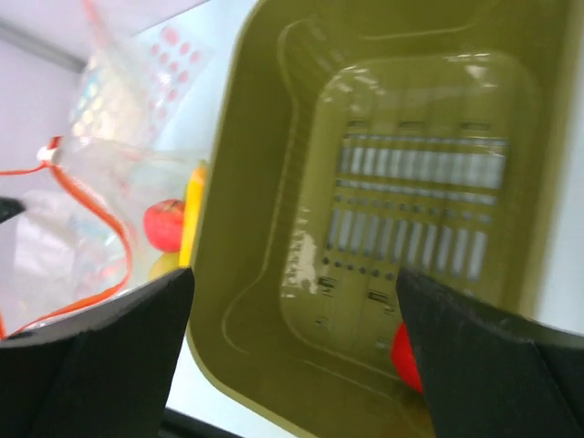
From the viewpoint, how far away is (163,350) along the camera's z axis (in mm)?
105

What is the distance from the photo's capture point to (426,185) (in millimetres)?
382

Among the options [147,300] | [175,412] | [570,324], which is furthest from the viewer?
[175,412]

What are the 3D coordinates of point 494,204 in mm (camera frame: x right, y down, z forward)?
(178, -15, 352)

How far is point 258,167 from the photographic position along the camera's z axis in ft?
1.239

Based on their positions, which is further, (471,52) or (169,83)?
(169,83)

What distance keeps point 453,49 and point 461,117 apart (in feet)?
0.234

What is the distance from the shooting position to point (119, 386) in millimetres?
84

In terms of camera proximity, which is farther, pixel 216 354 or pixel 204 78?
pixel 204 78

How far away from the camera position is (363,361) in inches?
14.46

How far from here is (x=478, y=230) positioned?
0.358 metres

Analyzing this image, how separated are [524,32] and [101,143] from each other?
0.702 m

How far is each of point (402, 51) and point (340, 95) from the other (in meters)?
0.082

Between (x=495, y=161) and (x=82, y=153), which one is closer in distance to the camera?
(x=495, y=161)

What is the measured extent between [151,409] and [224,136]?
26.8cm

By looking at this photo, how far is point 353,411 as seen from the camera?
28.4cm

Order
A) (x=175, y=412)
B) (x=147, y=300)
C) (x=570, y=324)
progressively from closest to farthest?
(x=147, y=300) → (x=570, y=324) → (x=175, y=412)

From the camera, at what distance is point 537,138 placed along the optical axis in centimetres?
34.0

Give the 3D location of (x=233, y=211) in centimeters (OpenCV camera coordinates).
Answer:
(-7.5, -0.9, 35.3)

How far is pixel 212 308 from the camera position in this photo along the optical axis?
339 millimetres

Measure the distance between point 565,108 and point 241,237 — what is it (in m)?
0.280

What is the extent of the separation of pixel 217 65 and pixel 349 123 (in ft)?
0.957

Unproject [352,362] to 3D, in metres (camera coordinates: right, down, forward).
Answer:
(0.043, 0.146, 0.369)
